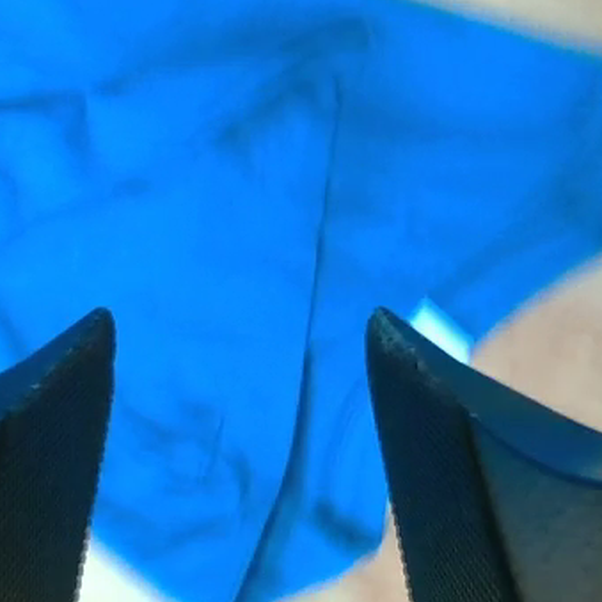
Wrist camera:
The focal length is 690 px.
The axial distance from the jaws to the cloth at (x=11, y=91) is 11.4 cm.
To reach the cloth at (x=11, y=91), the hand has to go left.
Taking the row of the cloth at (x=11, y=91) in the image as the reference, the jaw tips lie below it.
